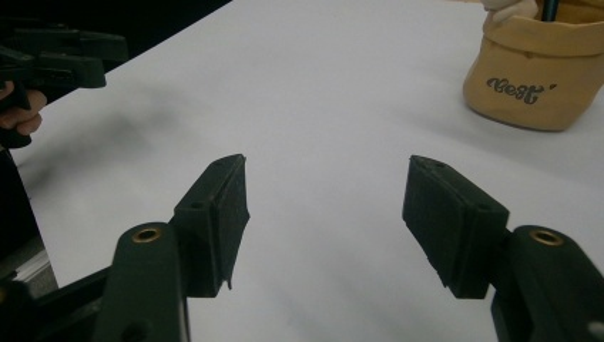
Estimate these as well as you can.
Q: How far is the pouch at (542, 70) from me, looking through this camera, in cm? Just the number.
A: 18.7
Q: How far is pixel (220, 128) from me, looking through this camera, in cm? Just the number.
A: 31.7
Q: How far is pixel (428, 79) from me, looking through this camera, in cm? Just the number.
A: 29.0
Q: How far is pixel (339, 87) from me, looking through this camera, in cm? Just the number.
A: 31.6
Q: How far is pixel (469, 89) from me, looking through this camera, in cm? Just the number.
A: 23.7
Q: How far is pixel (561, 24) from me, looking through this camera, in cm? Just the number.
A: 16.9
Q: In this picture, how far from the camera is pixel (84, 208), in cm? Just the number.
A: 28.2
